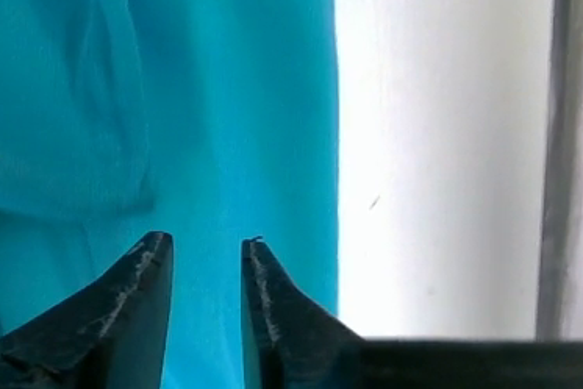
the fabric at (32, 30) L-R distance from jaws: Left by 4.3 cm
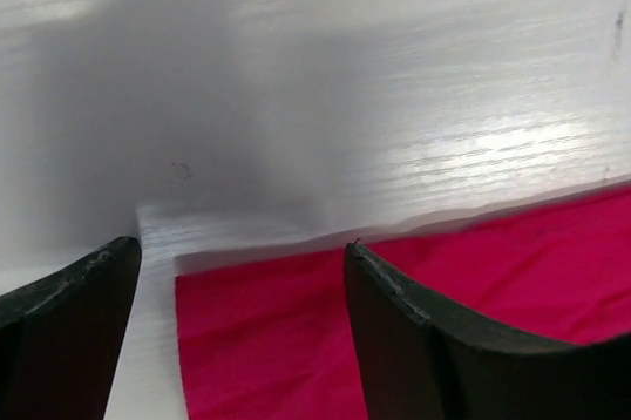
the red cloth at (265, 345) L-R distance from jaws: Right by 1.0 cm
